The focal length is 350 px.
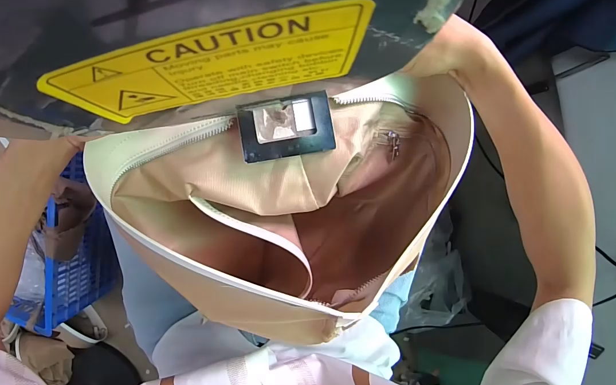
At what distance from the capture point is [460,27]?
0.733 feet

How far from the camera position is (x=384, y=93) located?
259 mm

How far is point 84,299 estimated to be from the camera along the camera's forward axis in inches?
32.93

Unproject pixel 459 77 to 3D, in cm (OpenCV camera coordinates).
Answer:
(12.6, -8.5, 25.4)

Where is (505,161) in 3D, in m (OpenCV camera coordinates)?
(0.175, -0.020, 0.273)

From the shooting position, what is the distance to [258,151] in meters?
0.234

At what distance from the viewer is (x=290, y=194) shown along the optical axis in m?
0.253

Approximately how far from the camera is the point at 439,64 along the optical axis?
0.236m

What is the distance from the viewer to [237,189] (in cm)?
25.1

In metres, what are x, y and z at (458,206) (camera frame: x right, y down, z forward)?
(0.459, 0.053, 0.998)

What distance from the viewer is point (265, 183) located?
0.829 feet

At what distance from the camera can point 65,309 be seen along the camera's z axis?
718 mm
